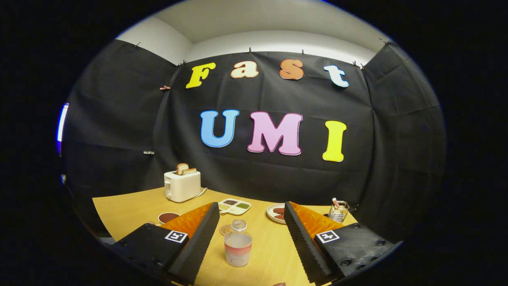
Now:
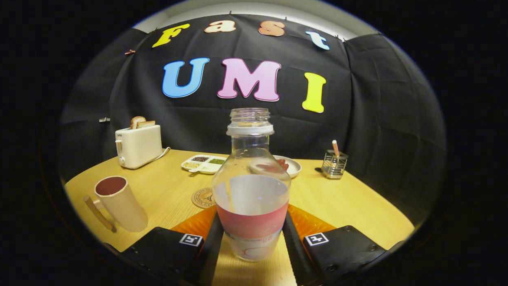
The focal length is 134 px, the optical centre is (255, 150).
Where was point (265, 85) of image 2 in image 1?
[288, 140]
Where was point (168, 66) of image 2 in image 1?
[204, 114]
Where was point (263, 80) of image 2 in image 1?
[286, 134]
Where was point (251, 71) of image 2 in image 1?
[276, 126]
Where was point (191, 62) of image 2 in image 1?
[224, 113]
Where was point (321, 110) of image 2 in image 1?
[340, 159]
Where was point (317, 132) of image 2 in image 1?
[337, 179]
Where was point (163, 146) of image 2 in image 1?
[202, 187]
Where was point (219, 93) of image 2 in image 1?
[249, 147]
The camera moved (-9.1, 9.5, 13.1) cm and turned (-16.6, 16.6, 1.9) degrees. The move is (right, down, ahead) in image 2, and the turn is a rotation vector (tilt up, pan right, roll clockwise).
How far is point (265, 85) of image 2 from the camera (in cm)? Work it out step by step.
Same point in image 1: (288, 140)
Lens distortion: too large to triangulate
Estimated depth ≈ 68.3 cm
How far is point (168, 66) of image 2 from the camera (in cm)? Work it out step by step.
Same point in image 1: (204, 114)
Lens distortion: too large to triangulate
Estimated depth ≈ 58.2 cm
